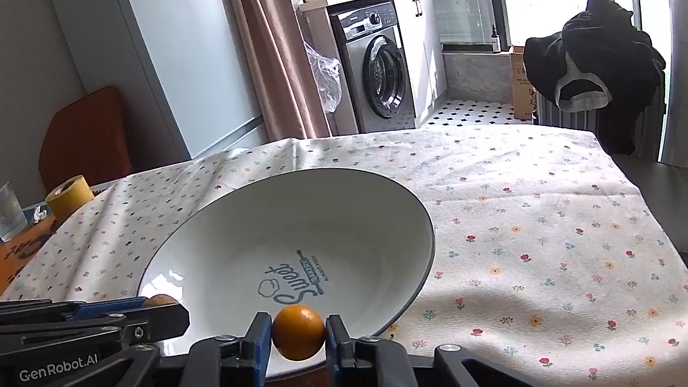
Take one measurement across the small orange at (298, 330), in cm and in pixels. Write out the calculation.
Physical size: about 2.1 cm
Edge pixels: (298, 305), (298, 360)
Size in the image = 360 - 305 = 55 px
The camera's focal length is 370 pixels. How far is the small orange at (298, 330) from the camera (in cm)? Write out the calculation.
Depth = focal length * physical size / size in the image = 370 * 2.1 / 55 = 14.1 cm
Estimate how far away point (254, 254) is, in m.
0.30
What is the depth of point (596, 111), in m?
0.75
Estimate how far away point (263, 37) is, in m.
1.08
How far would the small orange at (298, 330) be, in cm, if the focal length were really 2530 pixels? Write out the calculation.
Depth = focal length * physical size / size in the image = 2530 * 2.1 / 55 = 96.6 cm
